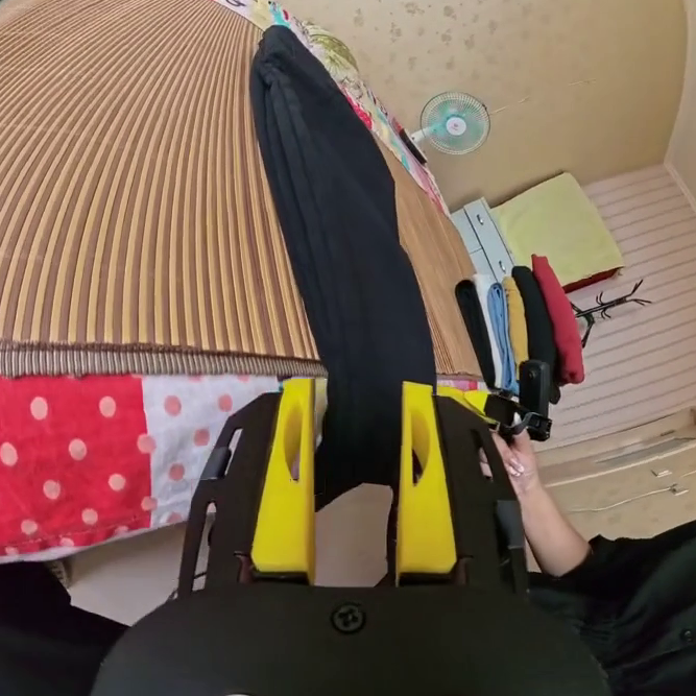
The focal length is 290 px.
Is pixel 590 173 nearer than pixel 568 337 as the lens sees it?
No

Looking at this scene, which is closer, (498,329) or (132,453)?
(132,453)

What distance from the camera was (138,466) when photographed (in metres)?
0.099

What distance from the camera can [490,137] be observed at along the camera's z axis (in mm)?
1528

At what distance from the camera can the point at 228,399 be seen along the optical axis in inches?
5.45

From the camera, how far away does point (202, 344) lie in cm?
13.5

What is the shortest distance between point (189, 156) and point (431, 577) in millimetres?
262

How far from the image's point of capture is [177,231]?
0.146 meters

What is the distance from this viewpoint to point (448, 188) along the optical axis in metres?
1.980

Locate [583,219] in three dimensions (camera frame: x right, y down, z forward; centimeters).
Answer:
(175.3, -105.1, 170.5)

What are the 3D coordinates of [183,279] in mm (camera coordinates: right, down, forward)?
(-85, -38, 140)

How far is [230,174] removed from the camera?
198mm

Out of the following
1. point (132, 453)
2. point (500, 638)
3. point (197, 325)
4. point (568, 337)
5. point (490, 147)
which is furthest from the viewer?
point (490, 147)

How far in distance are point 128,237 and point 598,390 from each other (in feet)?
9.005

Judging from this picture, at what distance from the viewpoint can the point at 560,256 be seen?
5.970 ft

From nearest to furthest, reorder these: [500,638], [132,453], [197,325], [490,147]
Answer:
[500,638] → [132,453] → [197,325] → [490,147]

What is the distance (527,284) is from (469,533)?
0.834 meters

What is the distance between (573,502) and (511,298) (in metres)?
1.114

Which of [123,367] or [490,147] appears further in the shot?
[490,147]

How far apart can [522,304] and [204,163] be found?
2.588ft

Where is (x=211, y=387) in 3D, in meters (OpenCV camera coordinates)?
(-0.066, 0.017, 0.133)

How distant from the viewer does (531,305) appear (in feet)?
2.301

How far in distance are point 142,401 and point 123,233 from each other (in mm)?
85
